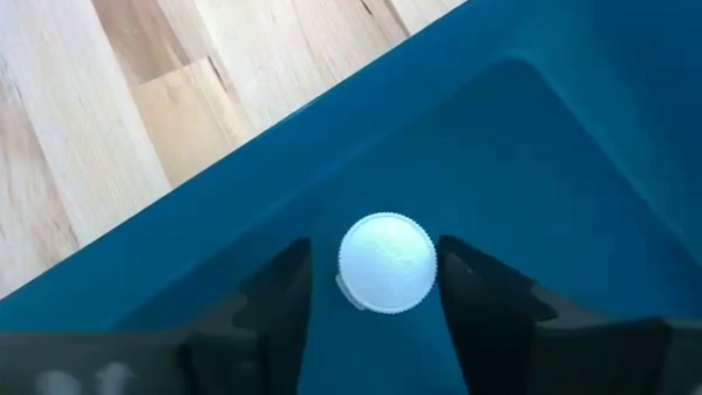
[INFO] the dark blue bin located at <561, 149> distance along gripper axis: 0.084 m.
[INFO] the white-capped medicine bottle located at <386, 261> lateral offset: 0.004 m to the right.
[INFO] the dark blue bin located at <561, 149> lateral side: Right.
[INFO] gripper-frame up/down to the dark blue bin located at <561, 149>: 0.007 m up.
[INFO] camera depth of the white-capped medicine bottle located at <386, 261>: 0.104 m.
